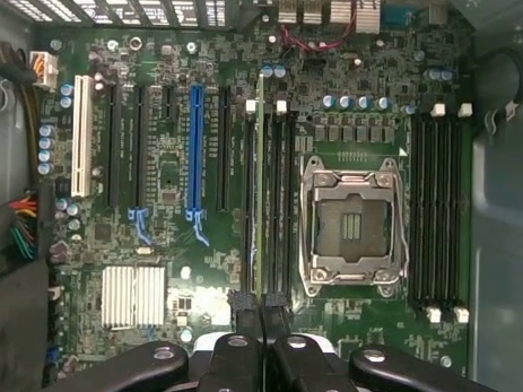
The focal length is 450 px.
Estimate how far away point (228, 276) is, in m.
0.329
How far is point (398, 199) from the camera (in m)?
0.329
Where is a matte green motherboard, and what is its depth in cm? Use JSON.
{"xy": [215, 225], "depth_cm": 33.0}
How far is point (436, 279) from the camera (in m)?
0.329
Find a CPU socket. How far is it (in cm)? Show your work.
Pixel: (352, 242)
Edge pixels: (353, 171), (353, 285)
Size in pixels = 285 − 171 = 114 px
Real size ≈ 8.4 cm
Depth = focal length × real size / size in pixels = 450 × 8.4 / 114 = 33.2 cm
